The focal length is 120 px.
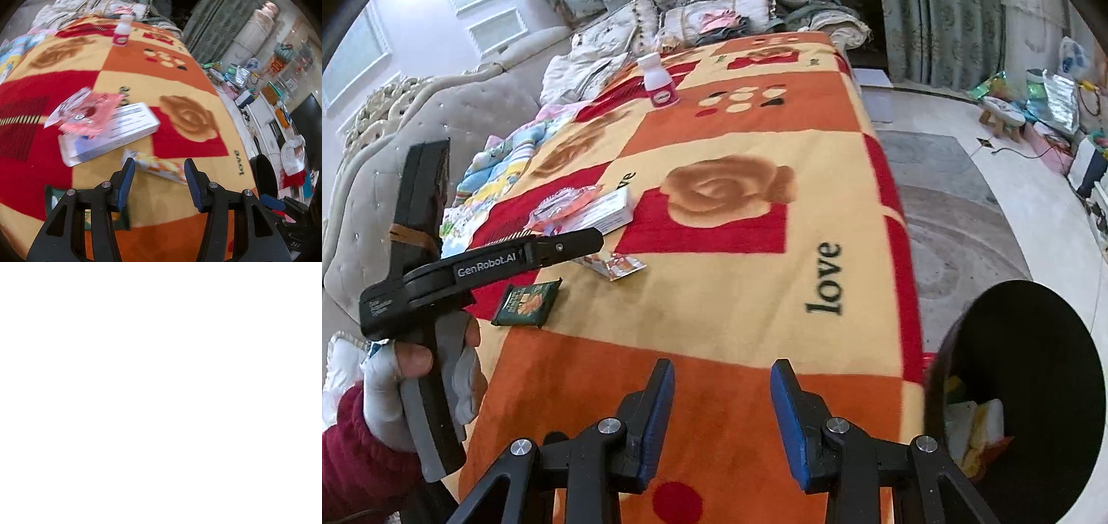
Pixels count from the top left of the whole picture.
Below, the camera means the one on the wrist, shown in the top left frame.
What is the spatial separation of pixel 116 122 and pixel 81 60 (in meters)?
0.21

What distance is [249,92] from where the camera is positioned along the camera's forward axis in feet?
4.75

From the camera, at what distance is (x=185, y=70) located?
341 mm

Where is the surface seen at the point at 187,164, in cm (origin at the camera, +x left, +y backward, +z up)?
(-2.5, -10.7, -2.9)

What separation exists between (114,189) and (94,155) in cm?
7.0

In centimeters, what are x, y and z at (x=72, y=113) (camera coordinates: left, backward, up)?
(8.7, -10.2, 1.9)

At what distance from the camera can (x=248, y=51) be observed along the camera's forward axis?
1376 mm

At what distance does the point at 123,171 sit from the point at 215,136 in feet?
0.64

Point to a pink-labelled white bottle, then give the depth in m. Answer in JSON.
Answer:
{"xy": [122, 33], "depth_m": 0.267}

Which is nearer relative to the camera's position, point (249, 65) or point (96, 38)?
point (96, 38)

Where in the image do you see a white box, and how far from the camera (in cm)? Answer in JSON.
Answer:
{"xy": [120, 131], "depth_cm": 13.9}

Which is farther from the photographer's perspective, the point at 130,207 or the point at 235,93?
the point at 235,93

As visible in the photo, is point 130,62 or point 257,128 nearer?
point 130,62

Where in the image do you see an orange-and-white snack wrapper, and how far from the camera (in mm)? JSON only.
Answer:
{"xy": [159, 168], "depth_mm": 132}

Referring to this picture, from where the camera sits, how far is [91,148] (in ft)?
0.38

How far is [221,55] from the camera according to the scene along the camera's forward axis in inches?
71.55

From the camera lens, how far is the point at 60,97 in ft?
0.48

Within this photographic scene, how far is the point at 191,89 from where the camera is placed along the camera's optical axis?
28.6 cm

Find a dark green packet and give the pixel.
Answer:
[87, 212]

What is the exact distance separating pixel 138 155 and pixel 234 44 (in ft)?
8.08

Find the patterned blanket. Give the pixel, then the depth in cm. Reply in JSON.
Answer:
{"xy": [191, 85], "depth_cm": 30.0}

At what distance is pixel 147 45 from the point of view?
0.36 meters

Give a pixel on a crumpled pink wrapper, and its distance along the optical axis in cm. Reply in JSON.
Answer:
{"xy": [90, 113], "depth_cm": 11.6}
